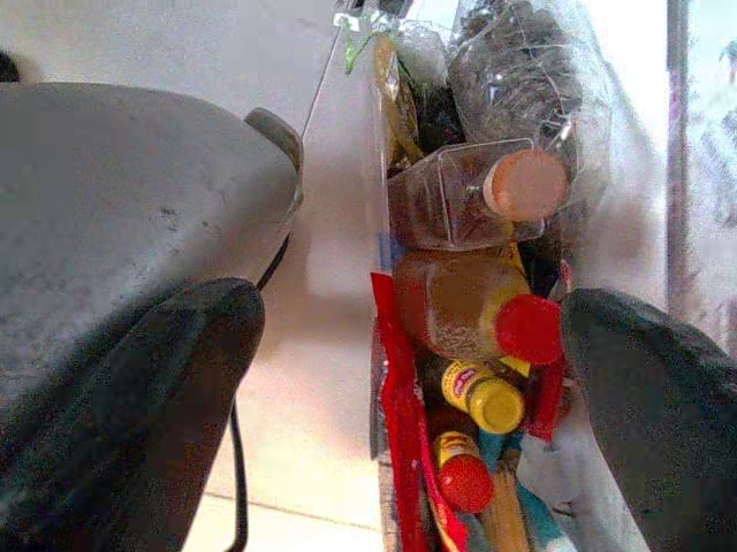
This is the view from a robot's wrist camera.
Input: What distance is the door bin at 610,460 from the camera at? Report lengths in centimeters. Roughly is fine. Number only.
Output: 8
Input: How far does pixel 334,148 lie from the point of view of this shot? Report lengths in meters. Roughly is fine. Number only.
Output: 0.57
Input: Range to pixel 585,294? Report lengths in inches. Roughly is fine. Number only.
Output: 4
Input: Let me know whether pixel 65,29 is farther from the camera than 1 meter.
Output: No.
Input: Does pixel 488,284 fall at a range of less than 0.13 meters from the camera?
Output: No.
